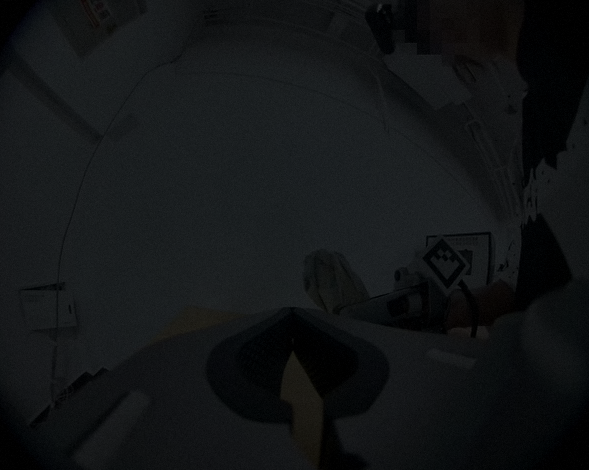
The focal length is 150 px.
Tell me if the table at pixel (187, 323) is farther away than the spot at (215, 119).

Nope.

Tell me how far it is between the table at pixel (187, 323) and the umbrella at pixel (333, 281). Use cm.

54.2 centimeters.

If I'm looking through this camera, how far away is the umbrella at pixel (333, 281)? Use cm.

21.4 centimeters.

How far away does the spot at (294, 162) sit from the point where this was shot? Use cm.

71.2 centimeters.

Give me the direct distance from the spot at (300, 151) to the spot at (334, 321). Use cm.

81.1 centimeters.

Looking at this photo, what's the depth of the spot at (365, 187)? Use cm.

81.0 centimeters.

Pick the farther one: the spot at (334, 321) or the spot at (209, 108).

The spot at (209, 108).

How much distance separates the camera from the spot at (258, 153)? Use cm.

67.0 centimeters.

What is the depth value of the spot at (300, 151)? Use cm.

72.6 centimeters.

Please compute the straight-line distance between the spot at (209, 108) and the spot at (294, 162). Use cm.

59.2 centimeters.

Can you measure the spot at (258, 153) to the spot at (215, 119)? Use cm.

32.9 centimeters.

